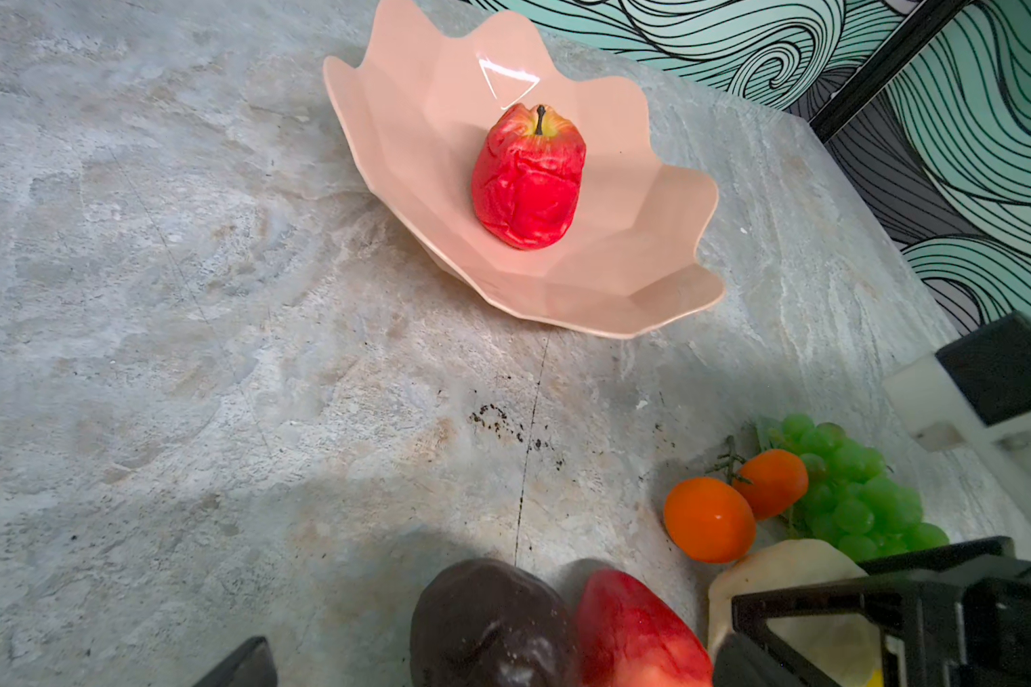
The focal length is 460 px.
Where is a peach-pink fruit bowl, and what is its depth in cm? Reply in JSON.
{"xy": [628, 277], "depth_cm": 30.4}
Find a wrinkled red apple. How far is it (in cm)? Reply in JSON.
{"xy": [528, 179], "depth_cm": 25.8}
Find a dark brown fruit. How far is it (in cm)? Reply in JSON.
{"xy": [491, 658], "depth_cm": 14.1}
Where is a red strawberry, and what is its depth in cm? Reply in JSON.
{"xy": [641, 671], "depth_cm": 16.6}
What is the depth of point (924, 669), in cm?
13.5
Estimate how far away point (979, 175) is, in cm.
58.0
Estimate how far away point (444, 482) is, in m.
0.222
